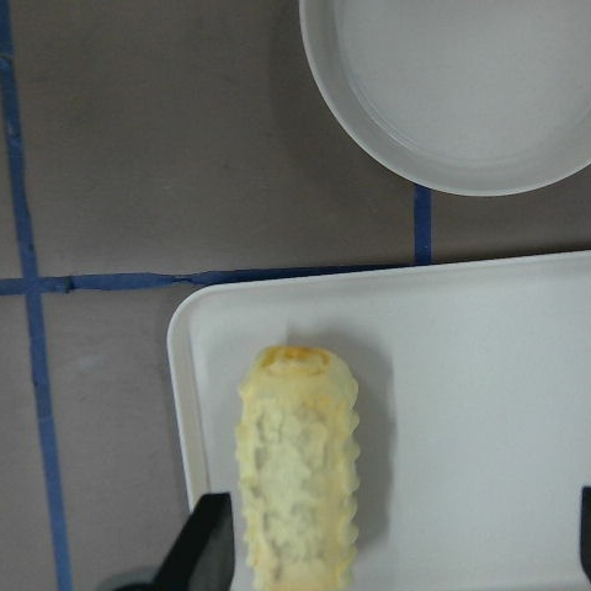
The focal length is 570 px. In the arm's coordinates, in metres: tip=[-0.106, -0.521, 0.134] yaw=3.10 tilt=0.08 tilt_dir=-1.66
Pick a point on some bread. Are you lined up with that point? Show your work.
Bread: at (299, 419)
Where the gripper would land: (383, 395)
Gap right in the image ≈ -0.040 m
Gap up in the image ≈ -0.003 m
Image right, in the arm's axes = (cos(yaw), sin(yaw)) = (cos(3.10), sin(3.10)) = (-0.999, 0.042)
Image up, in the arm's axes = (-sin(yaw), cos(yaw)) = (-0.042, -0.999)
Move = gap right · image right + gap up · image up = -0.040 · (-0.999, 0.042) + (-0.003) · (-0.042, -0.999) = (0.040, 0.001) m
Target = tip + move = (-0.106, -0.521) + (0.040, 0.001) = (-0.066, -0.520) m
Length of the move = √(0.040² + 0.001²) = 0.040 m
Lined up (within 0.02 m)? 0.040 ≥ 0.02, so no
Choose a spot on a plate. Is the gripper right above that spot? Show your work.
Plate: at (477, 97)
Where the gripper would land: (383, 395)
Gap right in the image ≈ 0.049 m
Gap up in the image ≈ 0.150 m
Image right, in the arm's axes = (cos(yaw), sin(yaw)) = (cos(3.10), sin(3.10)) = (-0.999, 0.042)
Image up, in the arm's axes = (-sin(yaw), cos(yaw)) = (-0.042, -0.999)
Move = gap right · image right + gap up · image up = 0.049 · (-0.999, 0.042) + 0.150 · (-0.042, -0.999) = (-0.055, -0.148) m
Target = tip + move = (-0.106, -0.521) + (-0.055, -0.148) = (-0.161, -0.669) m
Length of the move = √((-0.055)² + (-0.148)²) = 0.158 m
Lined up (within 0.02 m)? 0.158 ≥ 0.02, so no
